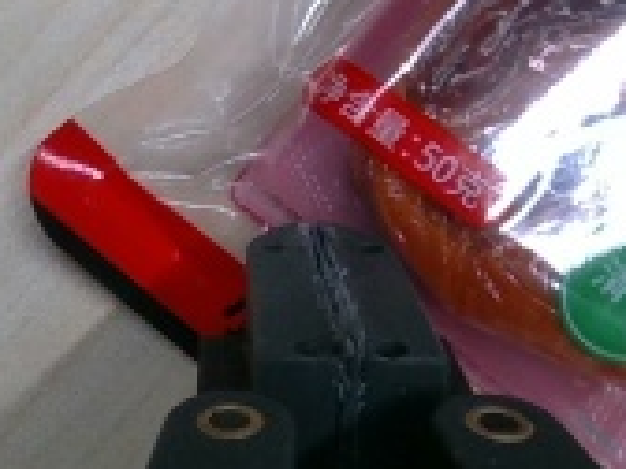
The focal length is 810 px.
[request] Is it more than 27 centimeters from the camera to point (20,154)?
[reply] No.
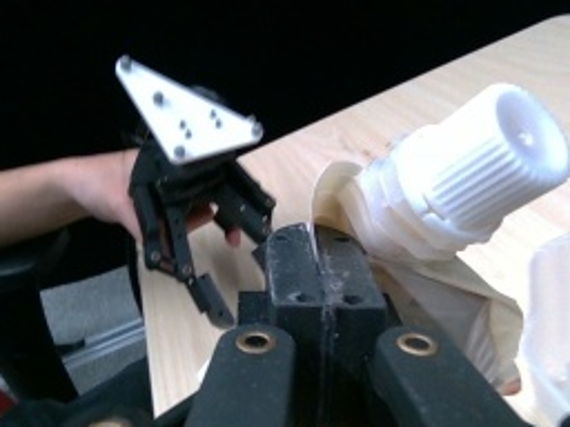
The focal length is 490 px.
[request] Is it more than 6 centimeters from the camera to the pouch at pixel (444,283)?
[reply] Yes.
